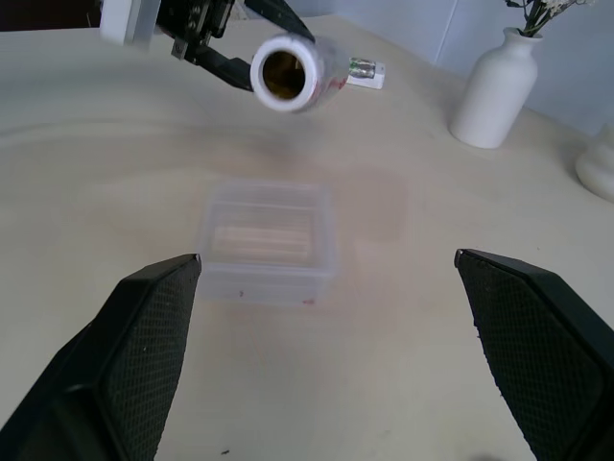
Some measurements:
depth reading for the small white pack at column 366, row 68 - 616 mm
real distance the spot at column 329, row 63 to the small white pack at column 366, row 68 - 389 mm
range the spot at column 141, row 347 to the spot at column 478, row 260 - 76 mm
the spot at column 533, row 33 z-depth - 434 mm
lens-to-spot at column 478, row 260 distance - 91 mm
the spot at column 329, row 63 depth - 266 mm
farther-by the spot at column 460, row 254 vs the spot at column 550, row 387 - 35 mm
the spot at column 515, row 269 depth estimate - 78 mm
